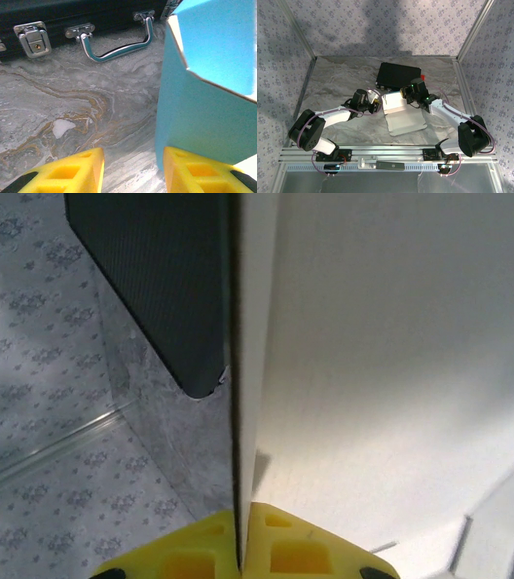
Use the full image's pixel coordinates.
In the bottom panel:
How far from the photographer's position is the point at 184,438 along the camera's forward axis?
56.7 cm

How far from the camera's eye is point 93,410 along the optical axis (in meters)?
0.814

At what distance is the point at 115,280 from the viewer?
11.73 inches

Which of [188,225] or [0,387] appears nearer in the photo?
[188,225]

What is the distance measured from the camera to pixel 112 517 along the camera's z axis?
0.746 meters

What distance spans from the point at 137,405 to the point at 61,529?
0.961 ft

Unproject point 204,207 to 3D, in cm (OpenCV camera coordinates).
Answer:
(-2.4, -8.2, 17.2)

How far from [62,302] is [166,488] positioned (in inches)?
17.21

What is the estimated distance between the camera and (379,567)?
0.065 meters

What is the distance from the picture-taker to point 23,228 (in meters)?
0.438

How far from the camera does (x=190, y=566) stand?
73 millimetres

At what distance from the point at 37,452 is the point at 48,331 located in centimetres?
32.5

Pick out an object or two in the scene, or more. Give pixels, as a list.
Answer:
- paper box [392,343]

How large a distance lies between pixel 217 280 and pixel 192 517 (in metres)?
0.680

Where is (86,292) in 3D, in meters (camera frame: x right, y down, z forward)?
(-0.262, -0.144, 0.567)

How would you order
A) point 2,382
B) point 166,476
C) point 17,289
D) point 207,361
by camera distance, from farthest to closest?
point 166,476 > point 2,382 > point 17,289 > point 207,361

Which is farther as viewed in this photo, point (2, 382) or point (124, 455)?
point (124, 455)

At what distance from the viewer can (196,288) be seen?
210mm
